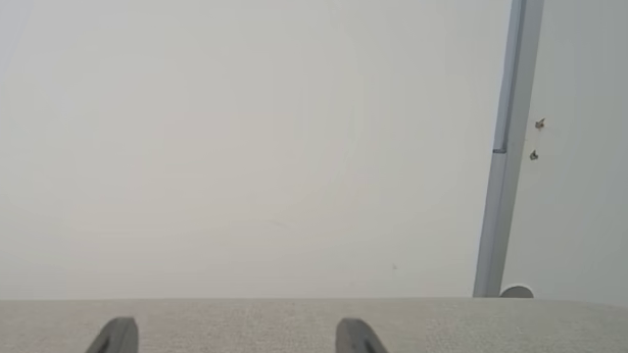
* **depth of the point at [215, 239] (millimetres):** 635
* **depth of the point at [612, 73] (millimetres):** 619
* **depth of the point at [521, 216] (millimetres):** 659
